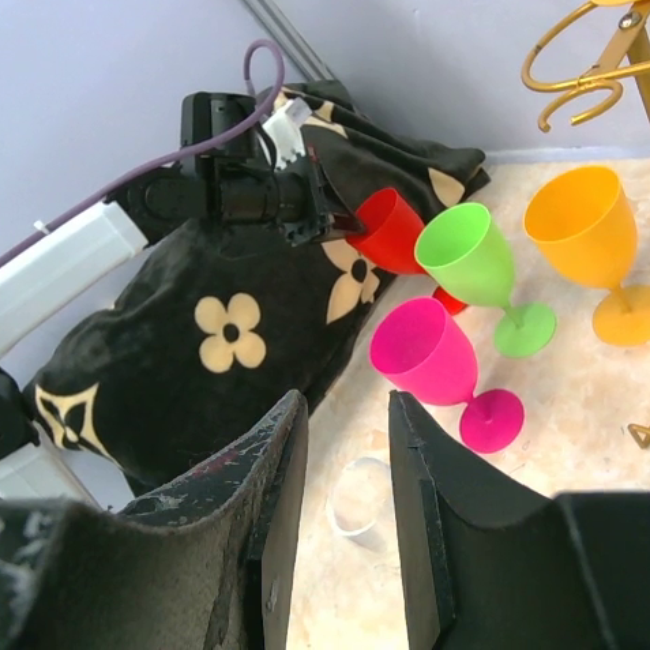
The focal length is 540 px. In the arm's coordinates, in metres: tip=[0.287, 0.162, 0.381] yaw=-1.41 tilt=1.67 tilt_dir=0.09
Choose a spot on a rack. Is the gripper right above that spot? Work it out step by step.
Rack: at (631, 44)
Where the gripper would land: below the image
Error right in the image ≈ 0.130 m
Error up in the image ≈ 0.161 m
Image right, in the arm's axes = (cos(yaw), sin(yaw)) = (cos(-1.41), sin(-1.41)) = (0.160, -0.987)
Image up, in the arm's axes = (-sin(yaw), cos(yaw)) = (0.987, 0.160)
Move = error right * image right + error up * image up = 0.130 * (0.160, -0.987) + 0.161 * (0.987, 0.160) = (0.180, -0.103) m
New position = tip + move = (0.287, 0.162) + (0.180, -0.103) = (0.467, 0.059) m
Distance to move = sqrt(0.180^2 + (-0.103)^2) = 0.207 m
Lined up (within 0.02 m)? 0.207 >= 0.02, so no
